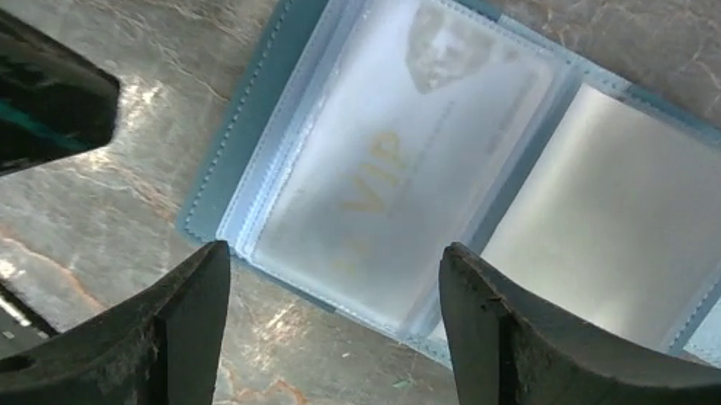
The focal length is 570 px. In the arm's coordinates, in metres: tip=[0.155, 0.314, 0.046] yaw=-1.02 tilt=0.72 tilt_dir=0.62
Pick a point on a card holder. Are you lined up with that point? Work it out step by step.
Card holder: at (325, 187)
Where the gripper would land, going straight down: (337, 236)
Error right in the picture ≈ -0.003 m
Error up in the picture ≈ 0.014 m
Picture right, in the arm's axes = (cos(yaw), sin(yaw)) = (cos(-1.02), sin(-1.02)) = (0.523, -0.852)
Picture up, in the arm's axes = (-sin(yaw), cos(yaw)) = (0.852, 0.523)
Move = error right × picture right + error up × picture up = -0.003 × (0.523, -0.852) + 0.014 × (0.852, 0.523) = (0.010, 0.010) m
New position = tip + move = (0.155, 0.314) + (0.010, 0.010) = (0.165, 0.324) m
Distance to move = √(0.010² + 0.010²) = 0.014 m
Lined up (within 0.02 m)? 0.014 < 0.02, so yes
